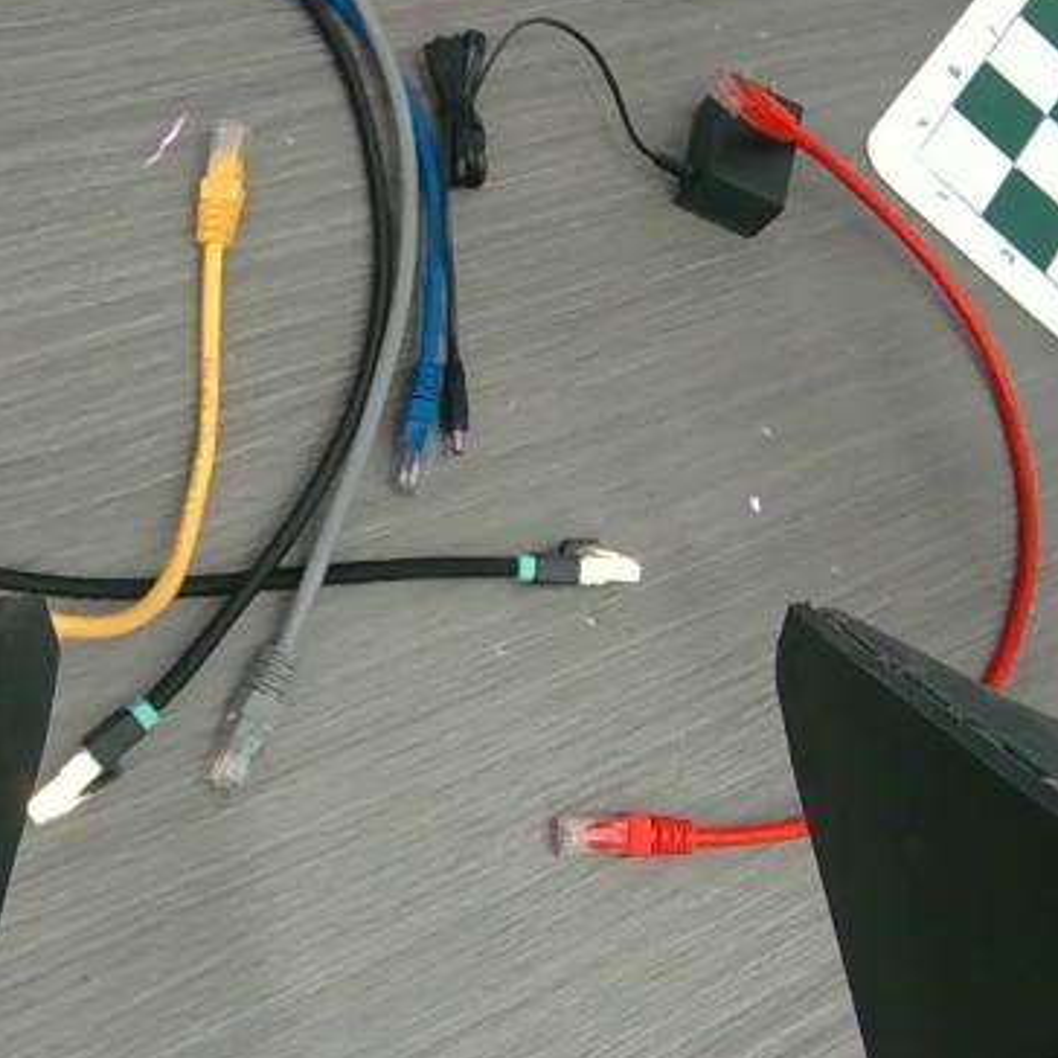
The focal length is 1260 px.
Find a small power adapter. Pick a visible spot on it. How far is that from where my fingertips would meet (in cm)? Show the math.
Where the fingertips would meet: pixel (409, 628), depth ≈ 14.9 cm
Small power adapter: pixel (739, 167), depth ≈ 46.3 cm
Forward = object depth − fingertip depth = 46.3 − 14.9 = 31.4 cm
Right of the fingertips ≈ 11.5 cm
Down from the fingertips ≈ -13.1 cm
Straight-line distance = √(forward² + right² + down²) = √(31.4² + 11.5² + (-13.1)²) = 35.9 cm
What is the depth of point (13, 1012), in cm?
33.3
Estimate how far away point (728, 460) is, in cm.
45.3
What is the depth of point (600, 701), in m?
0.410
